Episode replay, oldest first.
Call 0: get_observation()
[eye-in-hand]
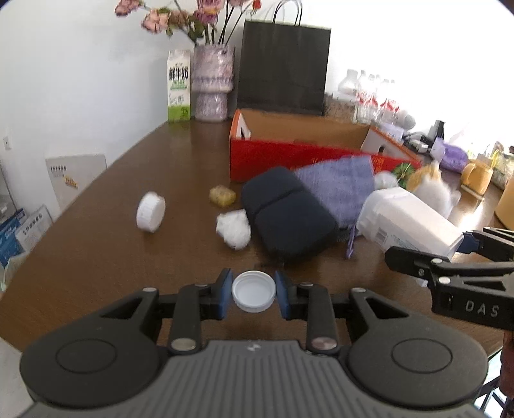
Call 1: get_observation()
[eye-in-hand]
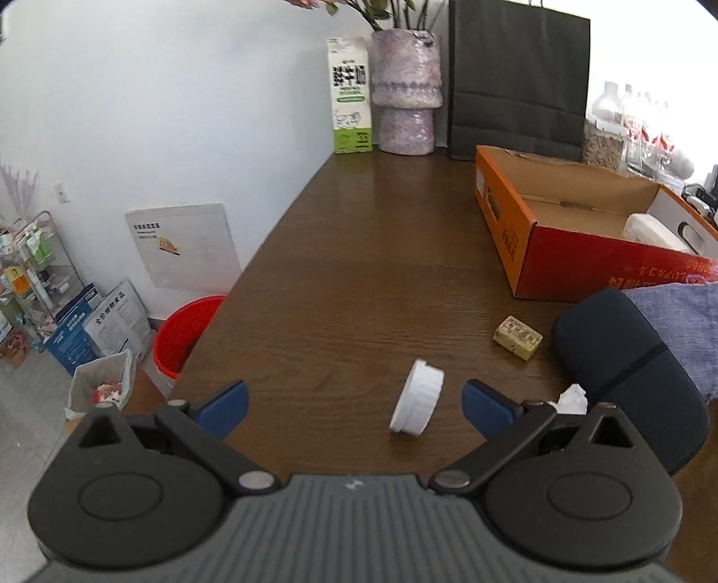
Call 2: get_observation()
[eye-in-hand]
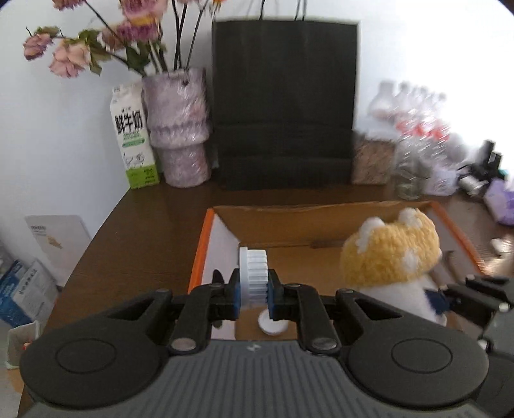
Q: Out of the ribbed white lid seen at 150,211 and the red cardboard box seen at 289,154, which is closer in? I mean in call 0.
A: The ribbed white lid
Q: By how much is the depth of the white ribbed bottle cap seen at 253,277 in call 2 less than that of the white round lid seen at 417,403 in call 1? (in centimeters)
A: 2.7 cm
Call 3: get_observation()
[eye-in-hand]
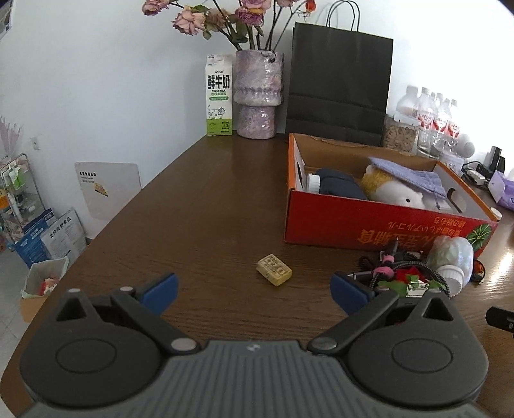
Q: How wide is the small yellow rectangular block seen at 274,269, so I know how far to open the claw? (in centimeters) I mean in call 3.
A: 2.4 cm
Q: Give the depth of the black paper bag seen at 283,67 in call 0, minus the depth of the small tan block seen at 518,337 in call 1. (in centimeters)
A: 37.8 cm
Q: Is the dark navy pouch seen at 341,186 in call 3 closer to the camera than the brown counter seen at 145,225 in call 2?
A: Yes
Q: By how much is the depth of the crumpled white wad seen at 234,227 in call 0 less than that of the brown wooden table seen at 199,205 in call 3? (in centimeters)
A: 10.6 cm
